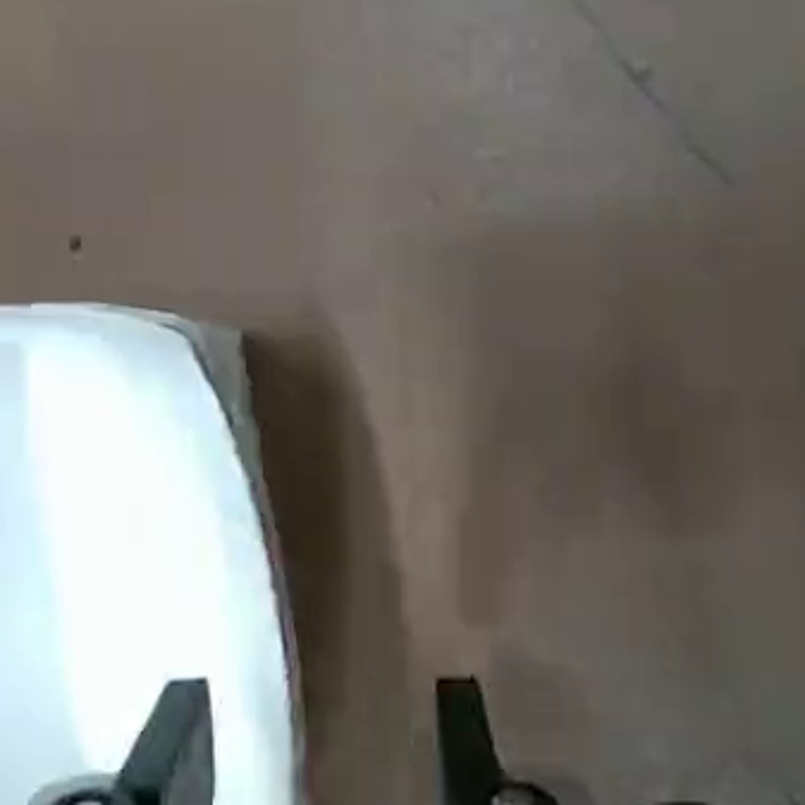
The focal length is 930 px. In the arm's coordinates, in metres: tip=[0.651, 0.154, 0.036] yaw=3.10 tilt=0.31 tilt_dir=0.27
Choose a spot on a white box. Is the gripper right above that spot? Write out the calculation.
White box: pixel (41, 555)
Where the gripper would land: (327, 714)
Gap right in the picture ≈ -0.046 m
Gap up in the picture ≈ 0.027 m
Picture right, in the arm's axes = (cos(yaw), sin(yaw)) = (cos(3.10), sin(3.10)) = (-0.999, 0.042)
Picture up, in the arm's axes = (-sin(yaw), cos(yaw)) = (-0.042, -0.999)
Move = gap right * picture right + gap up * picture up = -0.046 * (-0.999, 0.042) + 0.027 * (-0.042, -0.999) = (0.045, -0.029) m
Goal = tip + move = (0.651, 0.154) + (0.045, -0.029) = (0.696, 0.125) m
Length of the move = sqrt(0.045^2 + (-0.029)^2) = 0.054 m
Lined up (within 0.02 m)? 0.054 >= 0.02, so no
